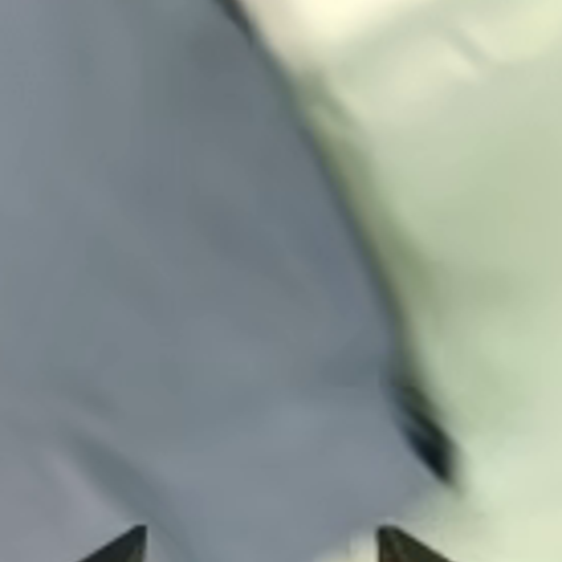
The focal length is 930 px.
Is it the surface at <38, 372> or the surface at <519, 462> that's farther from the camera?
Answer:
surface at <38, 372>
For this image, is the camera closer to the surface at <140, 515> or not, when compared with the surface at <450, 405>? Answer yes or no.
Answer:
no
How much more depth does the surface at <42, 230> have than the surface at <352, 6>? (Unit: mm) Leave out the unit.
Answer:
89
